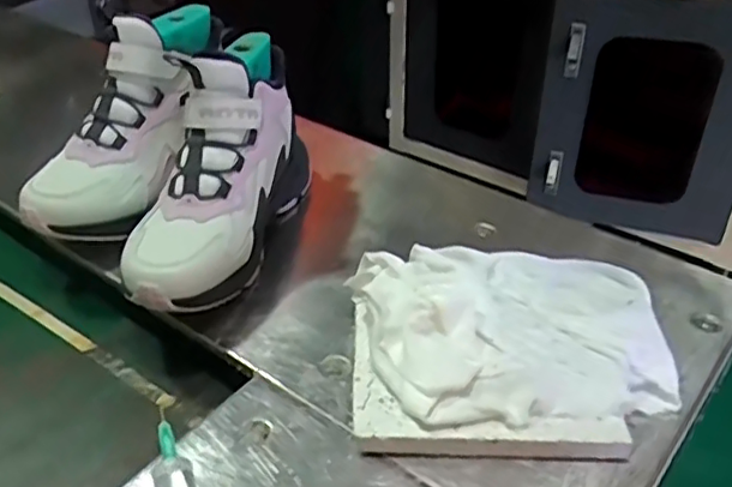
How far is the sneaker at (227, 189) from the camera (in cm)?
55.3
